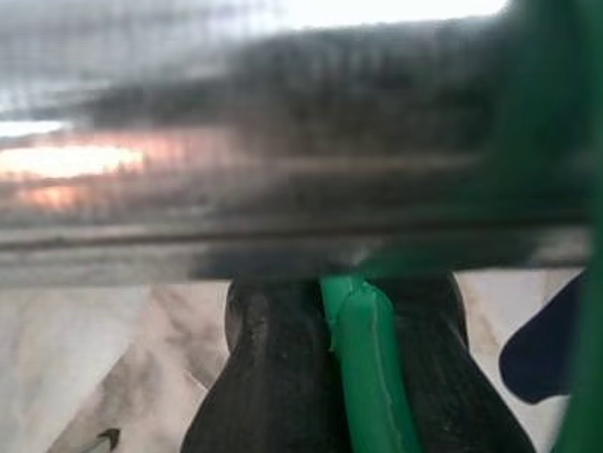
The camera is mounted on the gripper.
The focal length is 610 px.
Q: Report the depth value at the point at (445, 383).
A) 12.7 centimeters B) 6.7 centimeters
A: B
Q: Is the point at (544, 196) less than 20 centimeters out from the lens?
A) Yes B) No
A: A
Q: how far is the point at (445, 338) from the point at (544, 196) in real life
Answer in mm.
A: 21 millimeters
